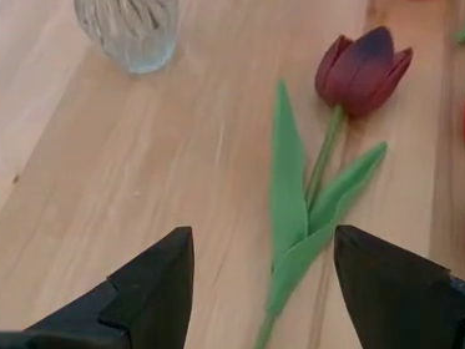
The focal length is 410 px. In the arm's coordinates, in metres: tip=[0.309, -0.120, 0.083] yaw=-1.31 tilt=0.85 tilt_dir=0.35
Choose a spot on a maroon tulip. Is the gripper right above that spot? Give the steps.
Maroon tulip: at (363, 67)
Spot straight below the gripper: (265, 311)
Offset right in the image ≈ 0.057 m
Offset up in the image ≈ 0.116 m
Image right, in the arm's axes = (cos(yaw), sin(yaw)) = (cos(-1.31), sin(-1.31)) = (0.258, -0.966)
Image up, in the arm's axes = (-sin(yaw), cos(yaw)) = (0.966, 0.258)
Move = offset right × image right + offset up × image up = 0.057 × (0.258, -0.966) + 0.116 × (0.966, 0.258) = (0.127, -0.025) m
Goal = tip + move = (0.309, -0.120) + (0.127, -0.025) = (0.436, -0.145) m
Length of the move = √(0.127² + (-0.025)²) = 0.129 m
Lined up (within 0.02 m)? 0.129 ≥ 0.02, so no
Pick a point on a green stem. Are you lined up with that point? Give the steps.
Green stem: at (266, 329)
Spot straight below the gripper: (265, 311)
Offset right in the image ≈ 0.000 m
Offset up in the image ≈ -0.008 m
Image right, in the arm's axes = (cos(yaw), sin(yaw)) = (cos(-1.31), sin(-1.31)) = (0.258, -0.966)
Image up, in the arm's axes = (-sin(yaw), cos(yaw)) = (0.966, 0.258)
Move = offset right × image right + offset up × image up = 0.000 × (0.258, -0.966) + (-0.008) × (0.966, 0.258) = (-0.008, -0.002) m
Goal = tip + move = (0.309, -0.120) + (-0.008, -0.002) = (0.301, -0.122) m
Length of the move = √((-0.008)² + (-0.002)²) = 0.008 m
Lined up (within 0.02 m)? 0.008 < 0.02, so yes
